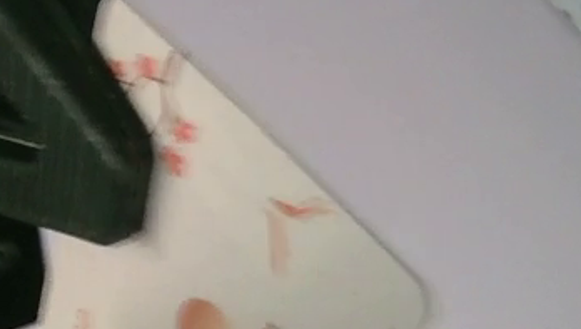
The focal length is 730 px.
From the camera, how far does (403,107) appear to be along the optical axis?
0.761 meters

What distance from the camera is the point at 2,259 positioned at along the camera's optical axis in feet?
0.565

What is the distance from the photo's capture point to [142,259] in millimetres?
94

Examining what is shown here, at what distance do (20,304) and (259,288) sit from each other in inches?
4.79

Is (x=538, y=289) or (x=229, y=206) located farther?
(x=538, y=289)

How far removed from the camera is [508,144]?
73.0 cm

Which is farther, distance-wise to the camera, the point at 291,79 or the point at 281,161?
the point at 291,79

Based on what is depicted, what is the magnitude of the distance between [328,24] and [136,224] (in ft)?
2.442

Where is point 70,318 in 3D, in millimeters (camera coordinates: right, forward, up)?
(-36, 114, -25)

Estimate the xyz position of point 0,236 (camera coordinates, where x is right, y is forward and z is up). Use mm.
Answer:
(-72, 171, -18)

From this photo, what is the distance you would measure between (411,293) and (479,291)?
2.101 ft

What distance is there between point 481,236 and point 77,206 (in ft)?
2.110

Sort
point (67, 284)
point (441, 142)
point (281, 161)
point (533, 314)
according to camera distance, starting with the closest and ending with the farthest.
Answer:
point (281, 161) → point (67, 284) → point (533, 314) → point (441, 142)

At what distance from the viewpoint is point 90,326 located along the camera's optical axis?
109mm

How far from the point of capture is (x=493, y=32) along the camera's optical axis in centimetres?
78.0

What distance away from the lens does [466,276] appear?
27.00 inches

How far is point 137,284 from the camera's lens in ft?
0.317

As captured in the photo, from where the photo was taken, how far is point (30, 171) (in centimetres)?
9.3

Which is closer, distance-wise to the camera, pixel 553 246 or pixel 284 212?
pixel 284 212

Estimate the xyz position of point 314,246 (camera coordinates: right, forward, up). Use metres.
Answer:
(0.002, 0.072, -0.008)

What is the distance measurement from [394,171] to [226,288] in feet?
2.173

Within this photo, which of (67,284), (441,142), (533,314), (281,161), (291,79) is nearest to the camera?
(281,161)

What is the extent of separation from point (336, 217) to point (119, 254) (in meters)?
0.040
